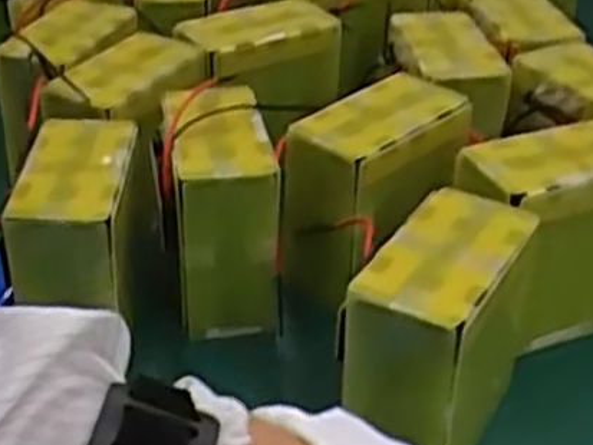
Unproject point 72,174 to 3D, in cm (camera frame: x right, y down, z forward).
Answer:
(-15.9, -3.4, 71.8)

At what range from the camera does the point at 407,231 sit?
0.653 m

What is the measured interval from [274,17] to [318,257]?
0.299m

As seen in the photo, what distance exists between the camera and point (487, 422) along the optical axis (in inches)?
27.84

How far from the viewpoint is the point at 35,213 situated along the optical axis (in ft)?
2.196

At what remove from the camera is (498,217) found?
680 millimetres

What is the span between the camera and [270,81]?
91.3 centimetres

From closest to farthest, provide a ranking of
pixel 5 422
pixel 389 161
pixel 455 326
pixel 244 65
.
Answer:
pixel 5 422 < pixel 455 326 < pixel 389 161 < pixel 244 65

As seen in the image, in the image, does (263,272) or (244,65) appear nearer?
(263,272)

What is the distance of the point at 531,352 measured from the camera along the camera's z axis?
2.566 ft

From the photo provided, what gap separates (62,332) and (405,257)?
35.6cm

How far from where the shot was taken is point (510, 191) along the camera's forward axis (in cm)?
71.2

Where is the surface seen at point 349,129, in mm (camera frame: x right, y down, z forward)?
(40, -70, 780)

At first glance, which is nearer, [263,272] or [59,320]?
[59,320]

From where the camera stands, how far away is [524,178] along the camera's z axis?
0.723 meters

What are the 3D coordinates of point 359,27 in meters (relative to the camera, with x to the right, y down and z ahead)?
(0.065, -0.201, 1.057)

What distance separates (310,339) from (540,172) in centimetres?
21.0

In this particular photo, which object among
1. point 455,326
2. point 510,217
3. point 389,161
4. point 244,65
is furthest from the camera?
point 244,65

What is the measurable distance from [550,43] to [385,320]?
414mm

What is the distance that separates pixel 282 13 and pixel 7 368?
730 mm

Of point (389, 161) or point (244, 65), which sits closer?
point (389, 161)

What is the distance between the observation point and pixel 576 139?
0.758 metres
